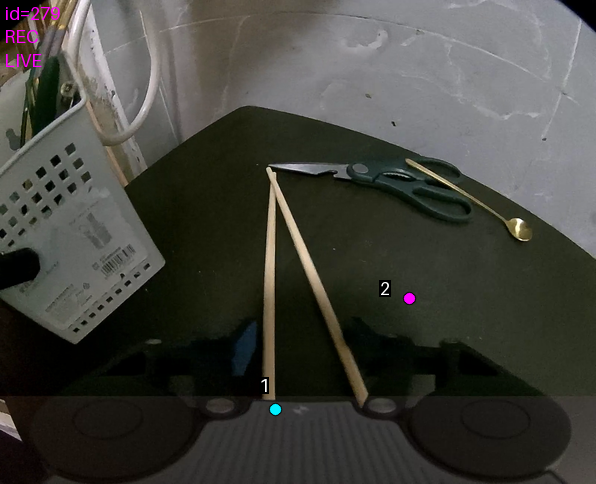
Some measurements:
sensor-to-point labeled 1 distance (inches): 2.1
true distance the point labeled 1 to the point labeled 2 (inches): 5.8
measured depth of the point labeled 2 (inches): 7.0
